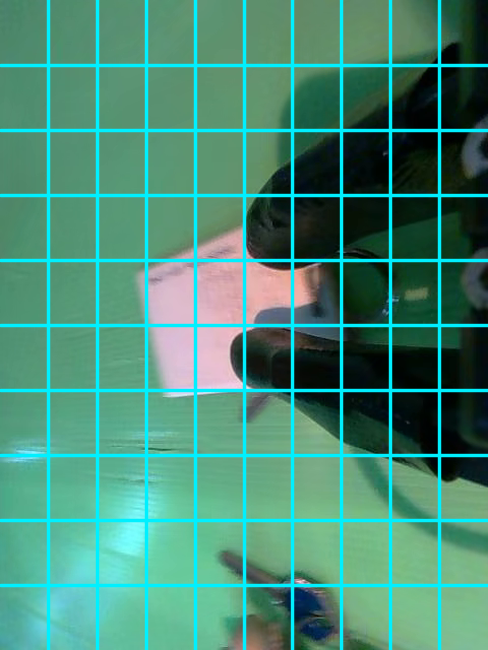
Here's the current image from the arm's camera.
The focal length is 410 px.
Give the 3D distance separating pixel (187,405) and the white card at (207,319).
3.7 centimeters.
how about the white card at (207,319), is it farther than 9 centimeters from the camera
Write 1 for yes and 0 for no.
1
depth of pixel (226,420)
14.3 centimeters.
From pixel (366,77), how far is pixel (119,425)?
15.7 centimeters.
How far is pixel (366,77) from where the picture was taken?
10.1 centimeters.
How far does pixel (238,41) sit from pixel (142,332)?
10.4 centimeters.
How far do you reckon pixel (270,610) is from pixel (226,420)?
6.9 centimeters.
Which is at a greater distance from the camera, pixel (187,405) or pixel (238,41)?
Pixel (187,405).
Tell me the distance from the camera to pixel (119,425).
18.1 centimeters.
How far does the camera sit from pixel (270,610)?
14.3 centimeters.
